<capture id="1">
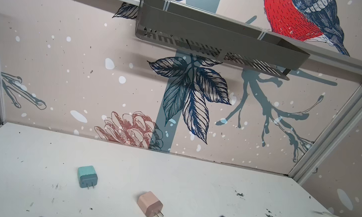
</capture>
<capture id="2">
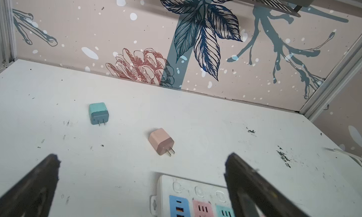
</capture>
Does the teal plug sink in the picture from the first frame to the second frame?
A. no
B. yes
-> A.
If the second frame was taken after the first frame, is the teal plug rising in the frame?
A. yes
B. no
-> A.
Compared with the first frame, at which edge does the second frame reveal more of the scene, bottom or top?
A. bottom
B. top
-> A.
